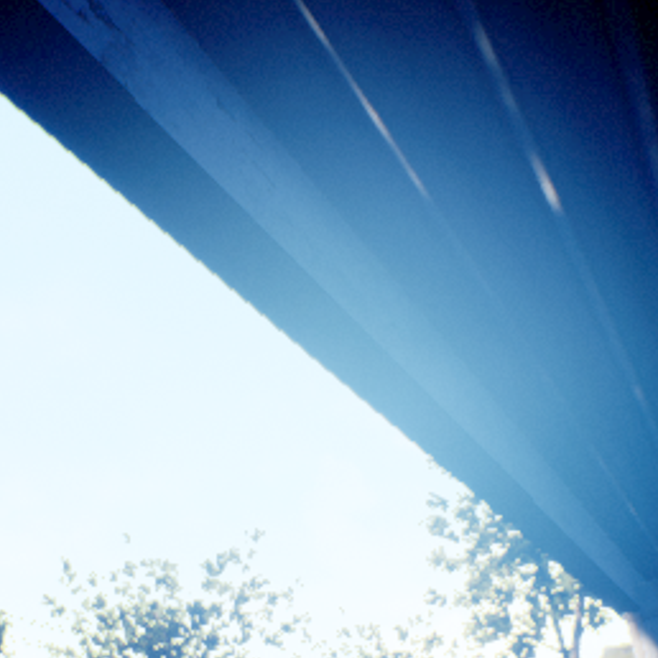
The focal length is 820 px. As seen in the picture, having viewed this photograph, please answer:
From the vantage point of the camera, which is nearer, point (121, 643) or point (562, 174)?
point (562, 174)

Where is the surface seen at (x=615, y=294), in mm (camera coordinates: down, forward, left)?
(-82, 2437, -816)

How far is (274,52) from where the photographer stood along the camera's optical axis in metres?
1.60

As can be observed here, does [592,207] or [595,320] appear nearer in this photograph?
[592,207]

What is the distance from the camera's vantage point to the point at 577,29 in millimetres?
1644

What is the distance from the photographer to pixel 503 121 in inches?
71.5

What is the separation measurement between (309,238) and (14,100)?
690 millimetres

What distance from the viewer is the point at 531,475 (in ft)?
10.3

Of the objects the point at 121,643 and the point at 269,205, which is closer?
the point at 269,205

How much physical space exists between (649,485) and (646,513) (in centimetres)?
45

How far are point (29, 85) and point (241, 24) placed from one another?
0.46 metres

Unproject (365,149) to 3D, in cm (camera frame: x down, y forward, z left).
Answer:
(-37, 184, -7)

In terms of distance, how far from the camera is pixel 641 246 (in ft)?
7.38

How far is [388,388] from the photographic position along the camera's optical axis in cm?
215

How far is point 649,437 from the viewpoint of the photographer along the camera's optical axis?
3.38m

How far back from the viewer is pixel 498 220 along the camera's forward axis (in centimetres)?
209

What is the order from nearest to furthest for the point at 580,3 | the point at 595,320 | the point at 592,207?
the point at 580,3
the point at 592,207
the point at 595,320

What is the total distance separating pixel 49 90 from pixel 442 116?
85 cm

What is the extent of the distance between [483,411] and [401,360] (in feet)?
2.48

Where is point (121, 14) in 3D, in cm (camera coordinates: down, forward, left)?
(-48, 133, 33)

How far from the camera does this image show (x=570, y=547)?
3.61m

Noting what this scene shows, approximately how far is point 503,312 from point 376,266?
509 mm

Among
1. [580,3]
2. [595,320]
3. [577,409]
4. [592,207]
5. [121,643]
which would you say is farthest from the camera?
[121,643]
